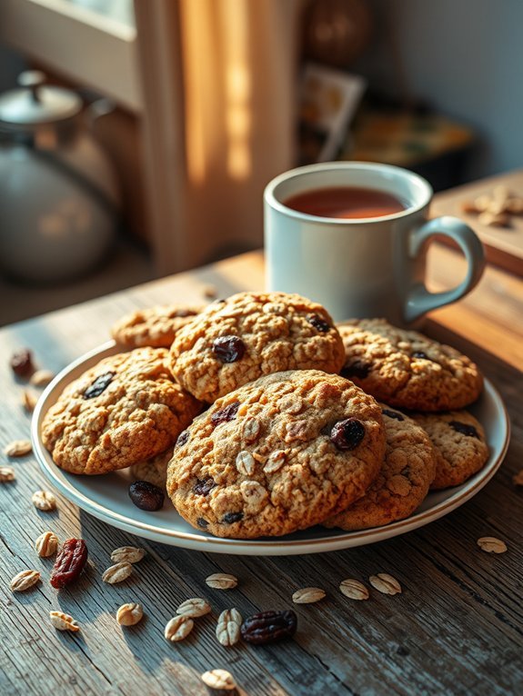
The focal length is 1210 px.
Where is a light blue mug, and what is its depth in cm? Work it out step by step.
Location: (362, 245)
Opposite edges: (264, 222), (480, 274)
Size in the image = sqrt((480 - 264)**2 + (274 - 222)**2) = 222 px
Actual size ~ 11.4 cm
Depth = focal length * actual size / size in the image = 1210 * 11.4 / 222 = 62.1 cm
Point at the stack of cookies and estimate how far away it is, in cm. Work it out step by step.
Location: (275, 416)
Opposite edges: (56, 405), (482, 431)
Size in the image = sqrt((482 - 56)**2 + (431 - 405)**2) = 427 px
Actual size ~ 18.1 cm
Depth = focal length * actual size / size in the image = 1210 * 18.1 / 427 = 51.3 cm
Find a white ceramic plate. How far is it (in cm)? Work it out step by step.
Location: (304, 541)
Opposite edges: (49, 480), (482, 487)
Size in the image = sqrt((482 - 49)**2 + (487 - 480)**2) = 433 px
Actual size ~ 17.9 cm
Depth = focal length * actual size / size in the image = 1210 * 17.9 / 433 = 50.0 cm
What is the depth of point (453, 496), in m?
0.50
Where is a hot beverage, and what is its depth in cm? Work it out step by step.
Location: (346, 203)
Opposite edges: (284, 201), (406, 206)
Size in the image = sqrt((406 - 284)**2 + (206 - 201)**2) = 122 px
Actual size ~ 6.6 cm
Depth = focal length * actual size / size in the image = 1210 * 6.6 / 122 = 65.5 cm
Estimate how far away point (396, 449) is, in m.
0.50
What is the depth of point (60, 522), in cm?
53.4
